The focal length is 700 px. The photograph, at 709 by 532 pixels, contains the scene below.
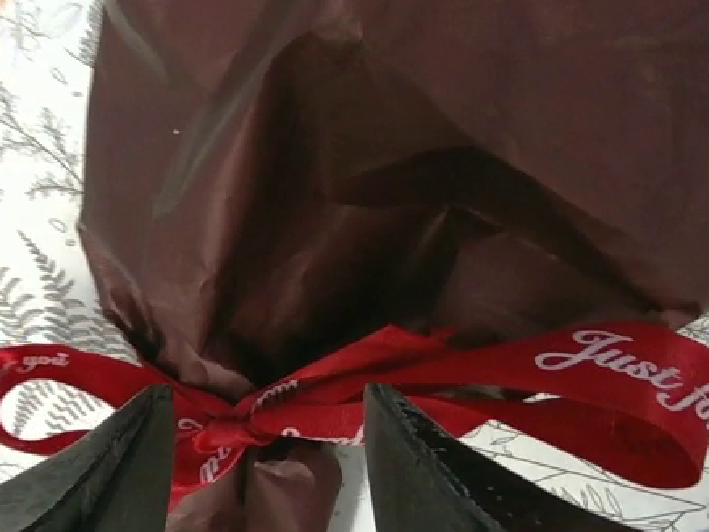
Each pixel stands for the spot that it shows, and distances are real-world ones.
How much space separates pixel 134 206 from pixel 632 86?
0.409ft

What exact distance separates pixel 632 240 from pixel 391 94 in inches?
2.23

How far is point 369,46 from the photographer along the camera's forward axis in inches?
5.21

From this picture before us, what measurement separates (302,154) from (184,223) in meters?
0.04

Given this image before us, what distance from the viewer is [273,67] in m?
0.14

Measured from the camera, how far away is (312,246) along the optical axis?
187mm

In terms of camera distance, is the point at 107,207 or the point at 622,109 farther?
the point at 107,207

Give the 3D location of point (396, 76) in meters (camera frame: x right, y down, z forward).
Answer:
(0.007, -0.035, 0.135)

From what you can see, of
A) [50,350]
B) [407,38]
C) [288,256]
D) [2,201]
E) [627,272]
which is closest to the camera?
[407,38]

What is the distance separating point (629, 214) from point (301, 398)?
0.304 ft

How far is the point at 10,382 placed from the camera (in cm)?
24.6

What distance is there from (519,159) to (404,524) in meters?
0.07

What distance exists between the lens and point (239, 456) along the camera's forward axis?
21.3 cm

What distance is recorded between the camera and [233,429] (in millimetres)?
199

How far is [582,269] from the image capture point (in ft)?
0.54

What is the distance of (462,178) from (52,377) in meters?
0.17

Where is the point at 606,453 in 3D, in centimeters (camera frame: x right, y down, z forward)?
(5.7, 4.3, 16.4)

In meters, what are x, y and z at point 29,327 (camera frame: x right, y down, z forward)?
(-0.144, 0.027, 0.293)

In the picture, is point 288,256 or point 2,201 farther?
point 2,201

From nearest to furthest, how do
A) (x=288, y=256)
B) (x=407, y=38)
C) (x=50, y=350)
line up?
(x=407, y=38) < (x=288, y=256) < (x=50, y=350)

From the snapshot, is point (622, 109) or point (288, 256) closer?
point (622, 109)

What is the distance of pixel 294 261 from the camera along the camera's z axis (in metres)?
0.19

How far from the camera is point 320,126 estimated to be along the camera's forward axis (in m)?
0.15
